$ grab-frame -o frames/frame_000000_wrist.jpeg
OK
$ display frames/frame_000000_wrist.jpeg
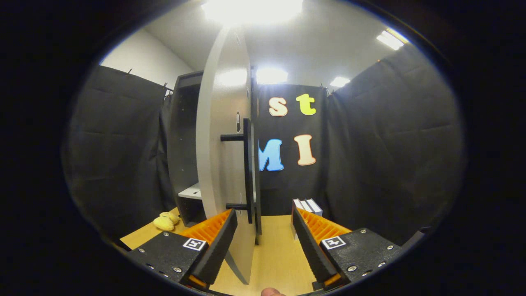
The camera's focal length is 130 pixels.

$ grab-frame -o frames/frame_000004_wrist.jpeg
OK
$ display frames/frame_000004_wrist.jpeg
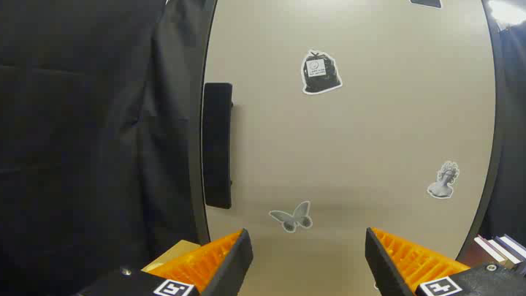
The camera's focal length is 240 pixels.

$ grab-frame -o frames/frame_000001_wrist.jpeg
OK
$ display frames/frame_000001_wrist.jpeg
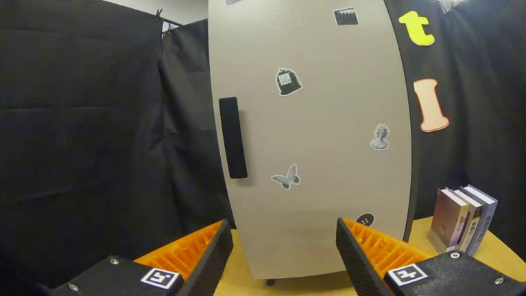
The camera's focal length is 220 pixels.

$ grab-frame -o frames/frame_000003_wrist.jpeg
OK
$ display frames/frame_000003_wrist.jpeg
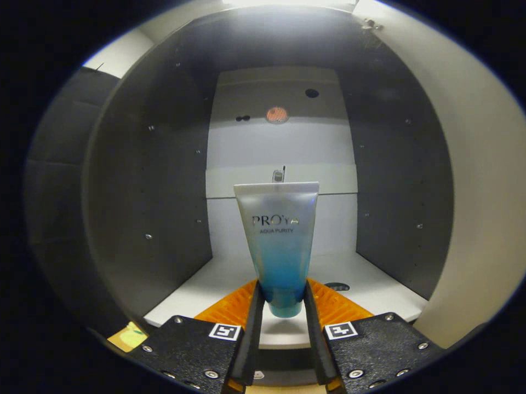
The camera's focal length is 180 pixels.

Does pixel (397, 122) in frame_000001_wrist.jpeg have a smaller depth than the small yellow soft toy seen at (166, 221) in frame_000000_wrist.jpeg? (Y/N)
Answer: Y
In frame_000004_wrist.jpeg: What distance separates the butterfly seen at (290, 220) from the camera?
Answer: 260 mm
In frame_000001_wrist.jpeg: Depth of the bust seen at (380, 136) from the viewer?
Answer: 338 mm
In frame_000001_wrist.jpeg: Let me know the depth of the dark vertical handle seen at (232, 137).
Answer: 336 mm
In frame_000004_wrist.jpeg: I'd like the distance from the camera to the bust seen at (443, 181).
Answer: 207 mm
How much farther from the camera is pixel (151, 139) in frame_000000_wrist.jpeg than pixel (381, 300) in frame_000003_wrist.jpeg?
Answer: 735 mm
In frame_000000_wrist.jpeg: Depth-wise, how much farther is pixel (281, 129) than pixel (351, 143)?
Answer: 290 mm
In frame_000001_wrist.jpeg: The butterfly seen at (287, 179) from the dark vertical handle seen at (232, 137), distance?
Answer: 114 mm
